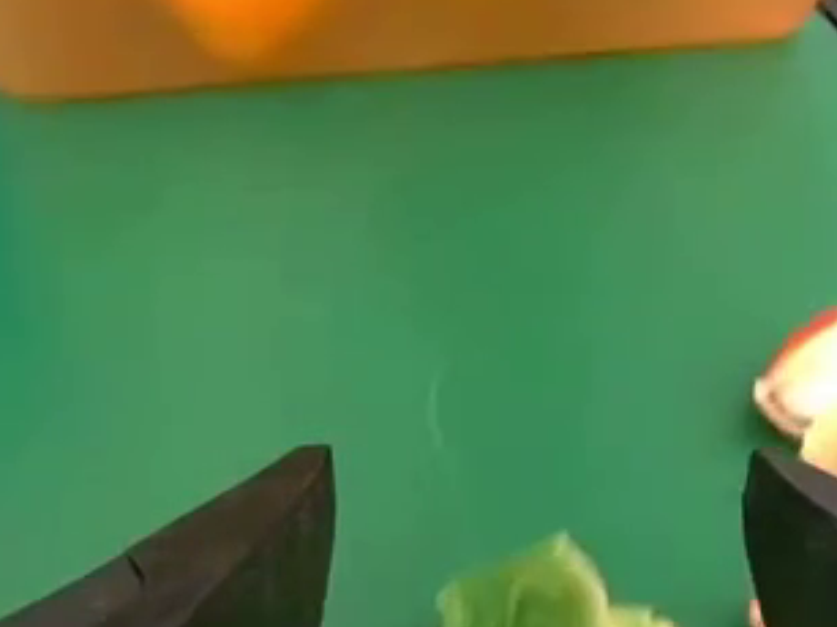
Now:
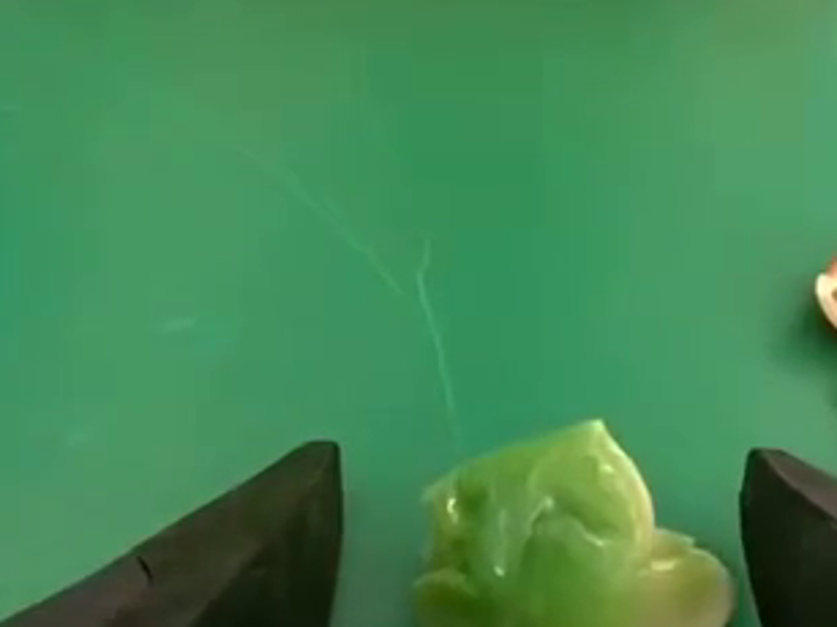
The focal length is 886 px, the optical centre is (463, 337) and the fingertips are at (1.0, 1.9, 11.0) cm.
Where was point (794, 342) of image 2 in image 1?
[739, 434]
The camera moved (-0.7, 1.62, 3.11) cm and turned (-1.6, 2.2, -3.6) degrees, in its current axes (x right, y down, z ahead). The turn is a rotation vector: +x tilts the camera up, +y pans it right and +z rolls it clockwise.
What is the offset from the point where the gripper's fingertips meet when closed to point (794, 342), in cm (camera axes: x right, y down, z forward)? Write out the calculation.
In image 1: (739, 434)
Lens distortion: small
Without the rotation = (739, 434) rotated by (1.6, -2.2, 3.6) degrees = (696, 424)
Shift in x = 696 - 794 = -98 px
Pixels from centre = 696 - 463 = 233 px
Depth = (focal length × move right - pixels from centre × move ahead) / shift = (886 × (-0.7) - 233 × 3.11) / (-98) = (-620.2 - 724.63) / (-98) = -1344.83 / (-98) = 13.7 cm
Right of the camera = (x - centre x) × depth / focal length = (794 - 463) × 13.7 / 886 = 5.1 cm
Down from the camera = (y - centre y) × depth / focal length = (342 - 337) × 13.7 / 886 = 0.1 cm
From the fingertips = (right, down, depth) - fingertips = (5.1, 0.1, 13.7) - (1.0, 1.9, 11.0) = (4.1, -1.8, 2.7) cm
Between the fingers? no
